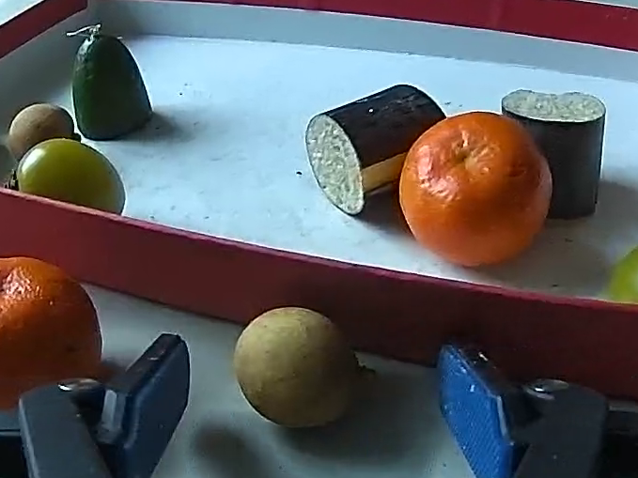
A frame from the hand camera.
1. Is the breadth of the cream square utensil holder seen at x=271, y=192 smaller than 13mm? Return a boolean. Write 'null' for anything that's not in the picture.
null
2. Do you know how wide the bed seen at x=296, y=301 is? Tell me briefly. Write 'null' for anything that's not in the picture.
null
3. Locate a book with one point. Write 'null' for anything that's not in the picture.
null
